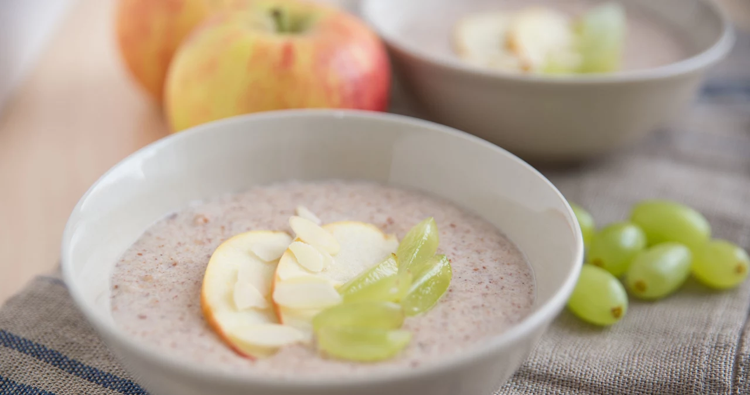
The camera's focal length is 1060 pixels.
[request] longest dimension the sliced almond at pixel x=268, y=335
[reply] Around 1.9 cm
[request] How far does the whole green grape at pixel x=670, y=222 extend at its longest?
[reply] Around 2.8 cm
[request] I need to know which is nearer the camera, the sliced almond at pixel x=268, y=335 or the whole green grape at pixel x=670, y=222.
[reply] The sliced almond
[request] What is the distance between the fruit garnish in bowl at pixel x=323, y=287 and the apple slice at pixel x=245, y=293, measured point to point?
[reply] Around 2.0 cm
[request] How long is the sliced grape at pixel x=361, y=343 at its longest point?
[reply] Around 2.2 cm
[request] How long does the fruit garnish in bowl at pixel x=323, y=287 measure from end to end?
[reply] Around 6.6 cm
[request] Teleop here, how wide is the whole green grape at pixel x=670, y=222 so I can set the jaws?
[reply] Around 1.4 cm
[request] what's the real distance the sliced grape at pixel x=361, y=343 to the whole green grape at pixel x=670, y=222
[reply] Around 15.3 cm
